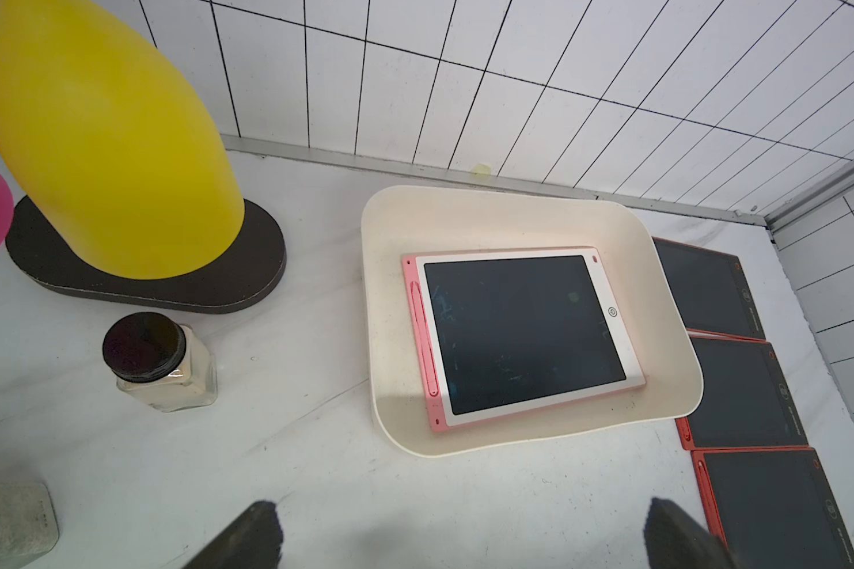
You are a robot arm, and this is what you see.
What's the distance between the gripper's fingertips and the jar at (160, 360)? Something like 9.9 inches.
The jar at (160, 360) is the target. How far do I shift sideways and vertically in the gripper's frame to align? Go 7.6 inches left and 2.4 inches down.
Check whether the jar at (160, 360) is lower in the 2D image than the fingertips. No.
